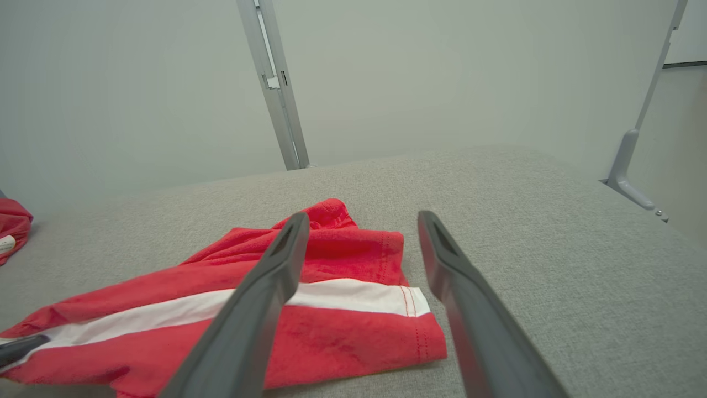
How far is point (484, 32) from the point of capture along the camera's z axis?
64.0 centimetres

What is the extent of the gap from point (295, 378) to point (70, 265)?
13.53 inches

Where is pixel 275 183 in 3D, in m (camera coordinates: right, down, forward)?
(-0.125, -0.023, 0.440)

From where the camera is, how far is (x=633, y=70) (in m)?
0.67

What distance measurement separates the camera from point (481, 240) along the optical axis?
0.882ft

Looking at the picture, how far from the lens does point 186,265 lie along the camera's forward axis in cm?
22.0

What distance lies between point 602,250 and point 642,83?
783 millimetres

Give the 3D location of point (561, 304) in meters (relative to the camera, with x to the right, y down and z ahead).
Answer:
(0.159, 0.082, 0.204)

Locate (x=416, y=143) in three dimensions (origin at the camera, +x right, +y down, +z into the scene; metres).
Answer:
(0.183, -0.155, 0.784)

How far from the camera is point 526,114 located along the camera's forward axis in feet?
2.42

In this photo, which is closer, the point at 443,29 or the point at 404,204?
the point at 404,204

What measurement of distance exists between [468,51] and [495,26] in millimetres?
76

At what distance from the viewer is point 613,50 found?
650 mm

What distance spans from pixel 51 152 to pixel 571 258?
123.8 cm

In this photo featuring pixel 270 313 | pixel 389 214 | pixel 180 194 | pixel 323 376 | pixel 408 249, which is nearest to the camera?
pixel 270 313

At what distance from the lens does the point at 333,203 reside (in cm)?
29.9

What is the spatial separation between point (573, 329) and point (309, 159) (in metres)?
0.72

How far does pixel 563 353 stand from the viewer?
0.18 metres

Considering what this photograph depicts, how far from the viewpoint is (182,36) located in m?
0.63

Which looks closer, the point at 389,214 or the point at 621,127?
the point at 389,214

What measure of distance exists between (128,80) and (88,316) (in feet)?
2.40

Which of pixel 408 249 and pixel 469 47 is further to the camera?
pixel 469 47

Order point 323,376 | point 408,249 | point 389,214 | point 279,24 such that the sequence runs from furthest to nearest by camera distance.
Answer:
point 279,24 → point 389,214 → point 408,249 → point 323,376
